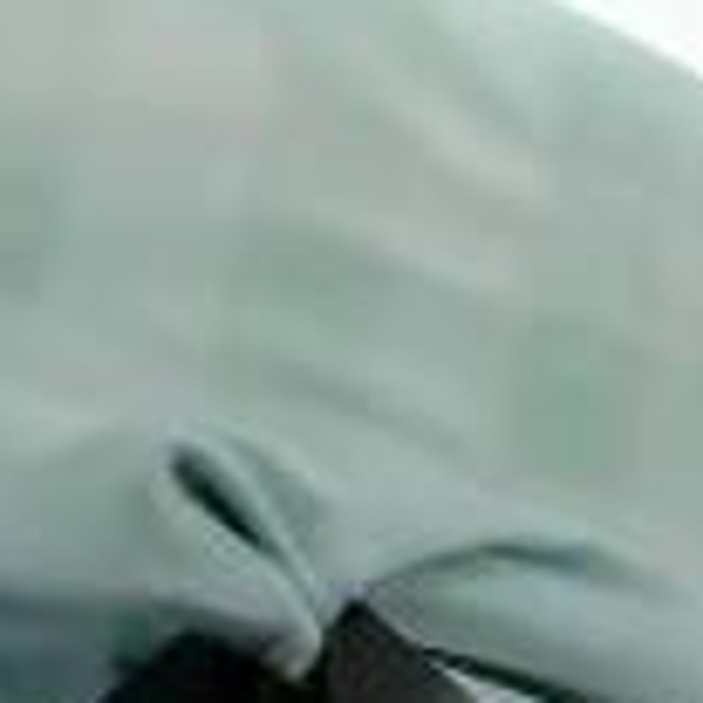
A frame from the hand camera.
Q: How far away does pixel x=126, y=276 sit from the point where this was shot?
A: 13.1 inches
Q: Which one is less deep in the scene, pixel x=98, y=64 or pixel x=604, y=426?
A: pixel x=98, y=64
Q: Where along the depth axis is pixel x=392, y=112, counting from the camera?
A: 14.7 inches
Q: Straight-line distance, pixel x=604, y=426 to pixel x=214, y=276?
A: 4.3 inches
